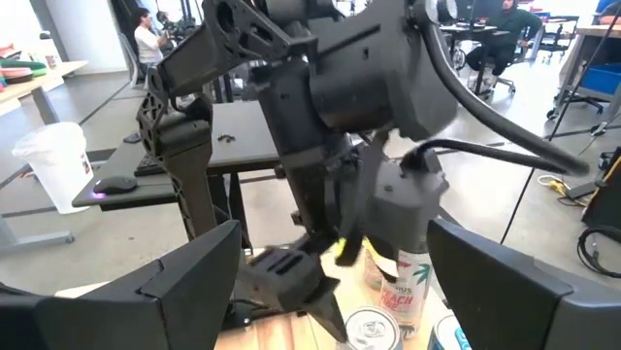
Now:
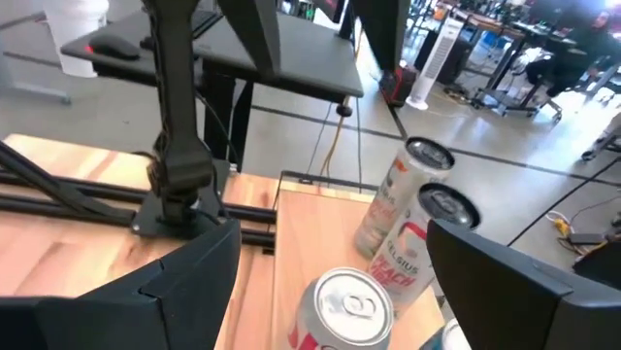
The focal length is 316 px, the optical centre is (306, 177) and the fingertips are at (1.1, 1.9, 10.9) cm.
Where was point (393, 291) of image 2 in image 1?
[402, 310]
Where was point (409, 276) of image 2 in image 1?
[408, 296]
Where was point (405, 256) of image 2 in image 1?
[400, 283]
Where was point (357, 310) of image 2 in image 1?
[373, 333]
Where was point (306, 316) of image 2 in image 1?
[341, 347]
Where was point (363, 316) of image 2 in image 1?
[379, 336]
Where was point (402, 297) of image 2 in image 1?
[409, 312]
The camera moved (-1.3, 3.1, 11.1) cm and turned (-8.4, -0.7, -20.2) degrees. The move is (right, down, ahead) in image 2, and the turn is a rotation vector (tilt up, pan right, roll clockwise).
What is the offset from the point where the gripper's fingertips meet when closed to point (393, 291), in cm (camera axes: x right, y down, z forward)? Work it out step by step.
In image 1: (402, 310)
Lens distortion: small
Corrected for the turn = (402, 310) rotated by (8.4, 0.7, 20.2) degrees = (359, 283)
Parallax in x = 359 - 393 = -34 px
Pixels from centre = 359 - 306 = 53 px
Depth = (focal length · move right - pixels from centre · move ahead) / parallax = (316 · (-1.3) - 53 · 11.1) / (-34) = (-410.8 - 588.3) / (-34) = -999.1 / (-34) = 29.4 cm
Right of the camera = (x - centre x) · depth / focal length = (393 - 306) · 29.4 / 316 = 8.1 cm
Down from the camera = (y - centre y) · depth / focal length = (291 - 177) · 29.4 / 316 = 10.6 cm
From the fingertips = (right, down, depth) - fingertips = (8.1, 10.6, 29.4) - (1.1, 1.9, 10.9) = (7.0, 8.7, 18.5) cm
Is that point where the fingertips would close? no
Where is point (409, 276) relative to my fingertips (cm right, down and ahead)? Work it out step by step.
In image 1: (408, 296)
Lens distortion: small
Corrected for the turn = (408, 296) rotated by (8.4, 0.7, 20.2) degrees = (370, 273)
Parallax in x = 370 - 409 = -39 px
Pixels from centre = 370 - 306 = 64 px
Depth = (focal length · move right - pixels from centre · move ahead) / parallax = (316 · (-1.3) - 64 · 11.1) / (-39) = (-410.8 - 710.4) / (-39) = -1121.2 / (-39) = 28.7 cm
Right of the camera = (x - centre x) · depth / focal length = (409 - 306) · 28.7 / 316 = 9.4 cm
Down from the camera = (y - centre y) · depth / focal length = (276 - 177) · 28.7 / 316 = 9.0 cm
From the fingertips = (right, down, depth) - fingertips = (9.4, 9.0, 28.7) - (1.1, 1.9, 10.9) = (8.3, 7.1, 17.8) cm
Is that point where the fingertips would close? no
